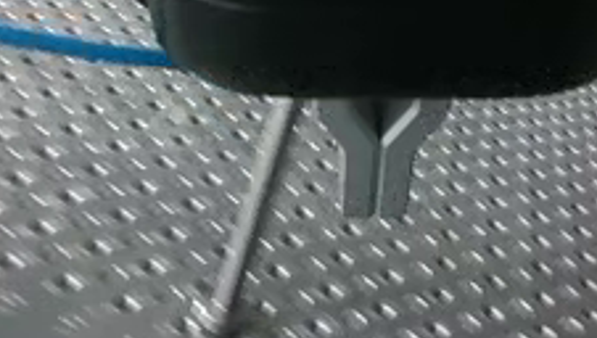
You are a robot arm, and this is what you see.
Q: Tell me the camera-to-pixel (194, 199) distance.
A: Approx. 31.0 cm
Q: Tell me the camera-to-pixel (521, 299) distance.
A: Approx. 31.2 cm
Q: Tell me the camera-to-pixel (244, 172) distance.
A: Approx. 33.4 cm
